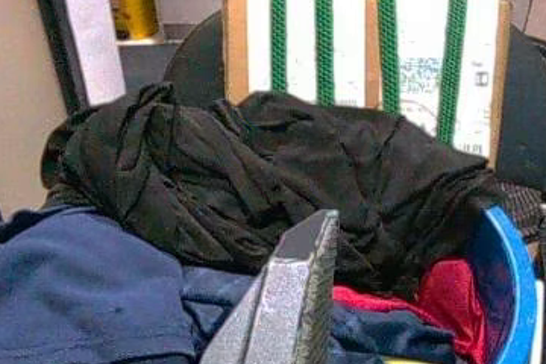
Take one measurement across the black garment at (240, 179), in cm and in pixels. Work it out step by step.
True size ≈ 30.7 cm
Edge pixels: (46, 149), (476, 216)
Size in pixels = √((476 - 46)² + (216 - 149)²) = 435 px
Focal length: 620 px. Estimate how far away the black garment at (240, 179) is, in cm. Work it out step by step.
Depth = focal length × true size / size in pixels = 620 × 30.7 / 435 = 43.8 cm
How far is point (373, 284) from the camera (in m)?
0.456
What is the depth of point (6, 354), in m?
0.297
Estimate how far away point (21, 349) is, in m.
0.300
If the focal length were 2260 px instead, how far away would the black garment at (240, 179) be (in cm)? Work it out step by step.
Depth = focal length × true size / size in pixels = 2260 × 30.7 / 435 = 159.5 cm
